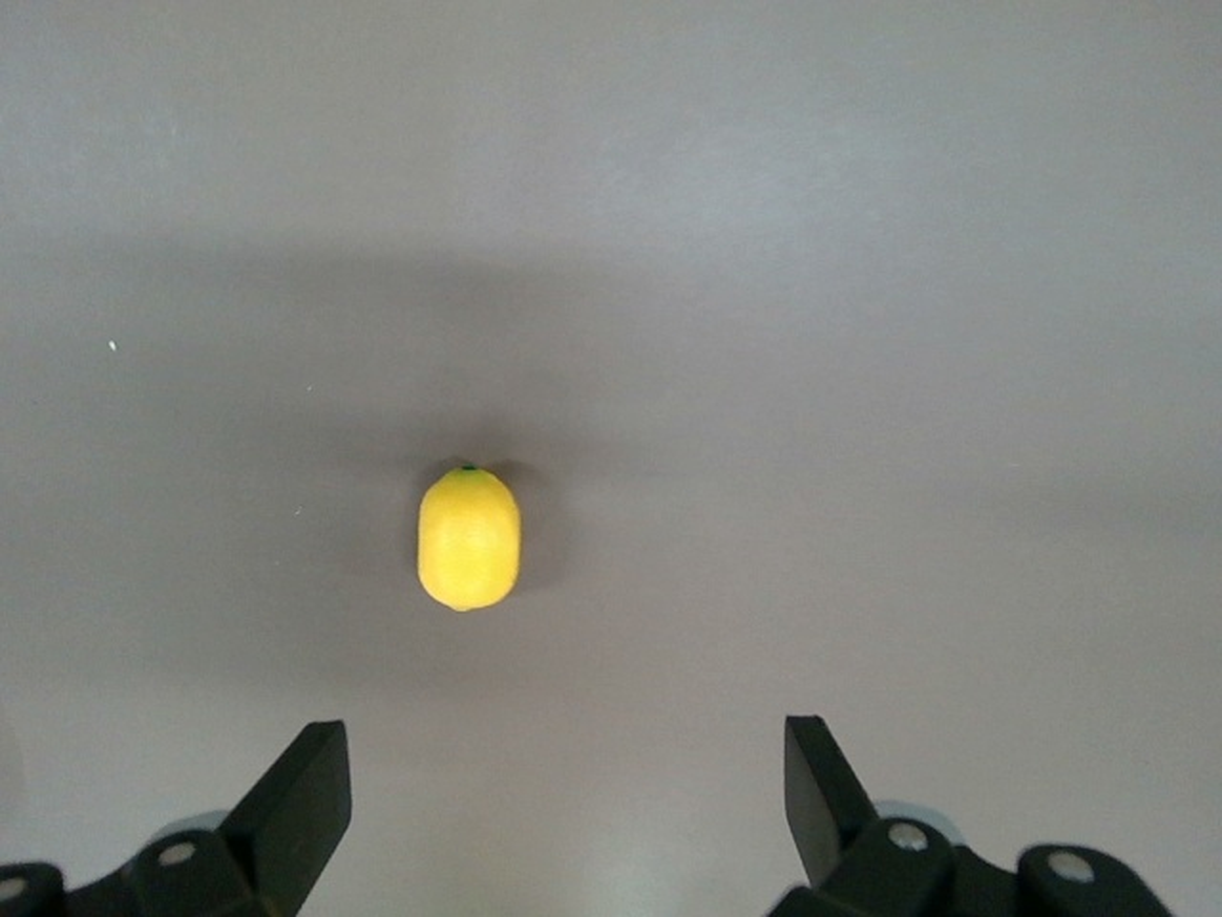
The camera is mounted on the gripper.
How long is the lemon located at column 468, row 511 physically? 8.2 cm
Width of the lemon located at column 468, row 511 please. 5.7 cm
